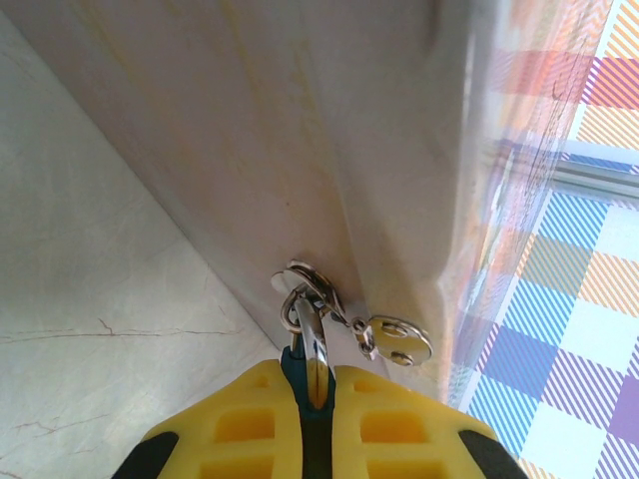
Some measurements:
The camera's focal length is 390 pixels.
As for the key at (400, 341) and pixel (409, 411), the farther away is the key at (400, 341).
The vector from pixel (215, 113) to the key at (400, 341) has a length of 2.5 inches.
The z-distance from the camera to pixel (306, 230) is 3.2 inches.
